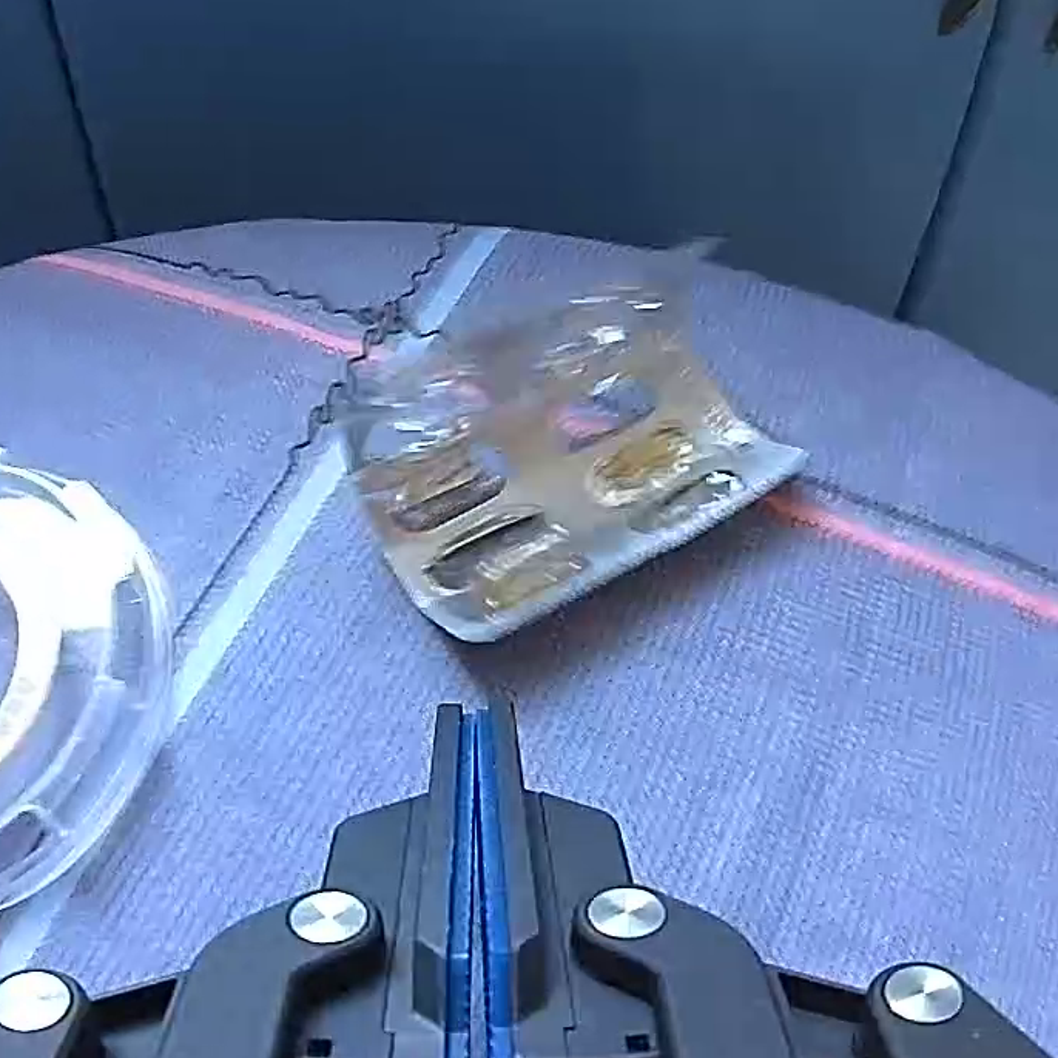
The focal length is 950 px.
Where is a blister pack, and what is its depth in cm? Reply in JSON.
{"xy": [565, 469], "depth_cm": 15.7}
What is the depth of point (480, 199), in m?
0.358
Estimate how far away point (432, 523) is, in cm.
15.5
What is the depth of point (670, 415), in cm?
16.3
